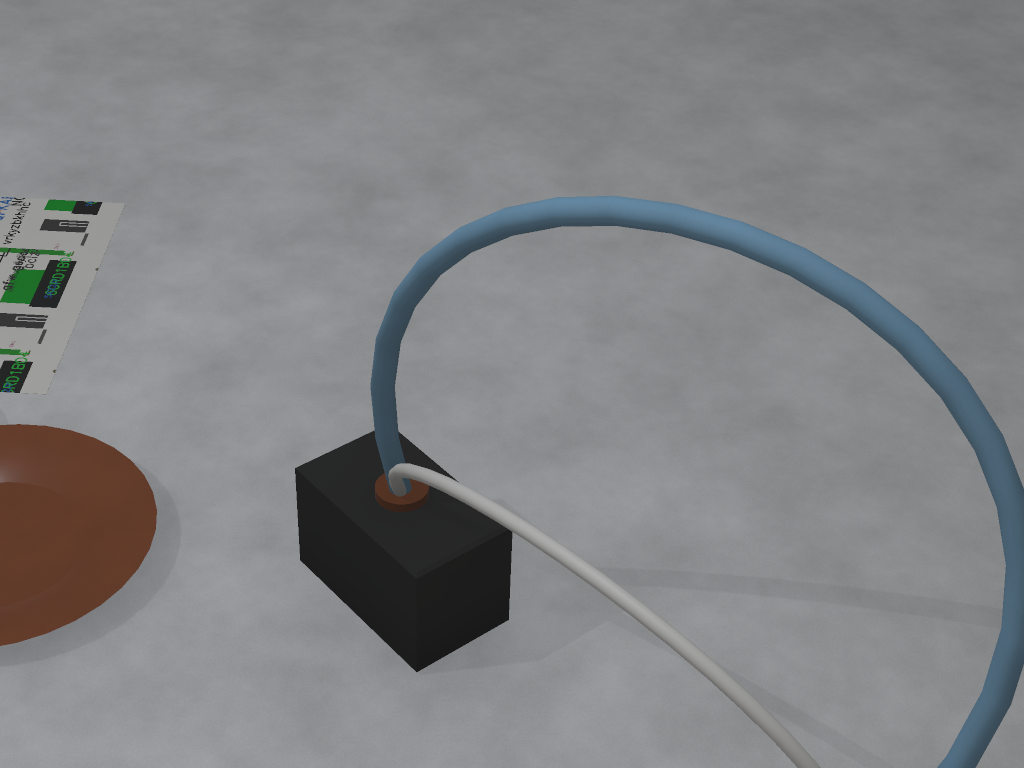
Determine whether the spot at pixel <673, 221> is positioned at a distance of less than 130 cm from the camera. Yes.
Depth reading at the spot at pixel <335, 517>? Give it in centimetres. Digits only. 88.2
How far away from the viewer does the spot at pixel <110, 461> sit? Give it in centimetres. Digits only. 97.8
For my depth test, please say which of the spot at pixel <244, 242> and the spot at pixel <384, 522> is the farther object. spot at pixel <244, 242>
